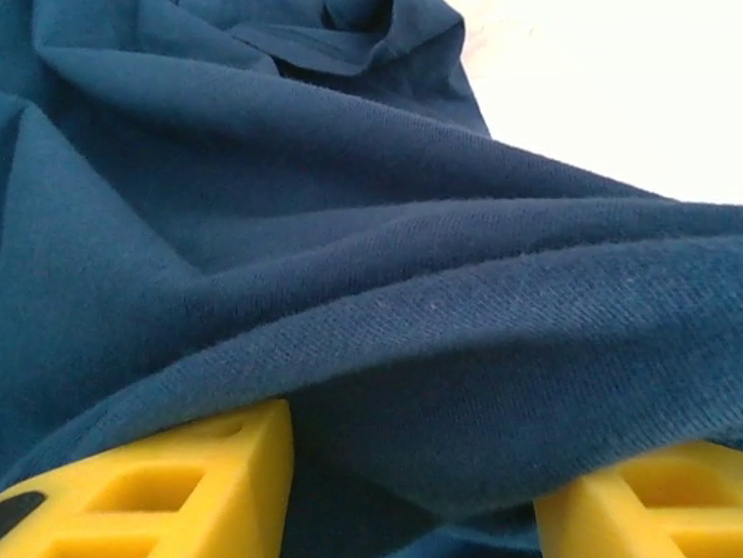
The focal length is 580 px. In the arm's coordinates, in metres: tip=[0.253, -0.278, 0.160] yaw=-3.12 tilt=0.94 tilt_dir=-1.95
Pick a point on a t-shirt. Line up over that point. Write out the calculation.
T-shirt: pixel (429, 342)
Where the gripper would land: (410, 430)
Offset right in the picture ≈ -0.012 m (as if seen from straight overhead; perspective puts the point's pixel right of the landing spot)
Offset up in the picture ≈ 0.009 m
Picture right, in the arm's axes = (cos(yaw), sin(yaw)) = (cos(-3.12), sin(-3.12)) = (-1.000, -0.022)
Picture up, in the arm's axes = (-sin(yaw), cos(yaw)) = (0.022, -1.000)
Move = offset right × picture right + offset up × picture up = -0.012 × (-1.000, -0.022) + 0.009 × (0.022, -1.000) = (0.012, -0.009) m
New position = tip + move = (0.253, -0.278) + (0.012, -0.009) = (0.265, -0.287) m
Length of the move = √(0.012² + (-0.009)²) = 0.015 m
Lined up before the move (within 0.02 m)? 0.015 < 0.02, so yes
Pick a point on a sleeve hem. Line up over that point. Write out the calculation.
Sleeve hem: pixel (362, 8)
Where the gripper would land: (410, 430)
Offset right in the picture ≈ 0.036 m (as if seen from straight overhead; perspective puts the point's pixel left of the landing spot)
Offset up in the picture ≈ 0.181 m
Picture right, in the arm's axes = (cos(yaw), sin(yaw)) = (cos(-3.12), sin(-3.12)) = (-1.000, -0.022)
Picture up, in the arm's axes = (-sin(yaw), cos(yaw)) = (0.022, -1.000)
Move = offset right × picture right + offset up × picture up = 0.036 × (-1.000, -0.022) + 0.181 × (0.022, -1.000) = (-0.032, -0.182) m
New position = tip + move = (0.253, -0.278) + (-0.032, -0.182) = (0.221, -0.460) m
Length of the move = √((-0.032)² + (-0.182)²) = 0.185 m
Lined up before the move (within 0.02 m)? 0.185 ≥ 0.02, so no
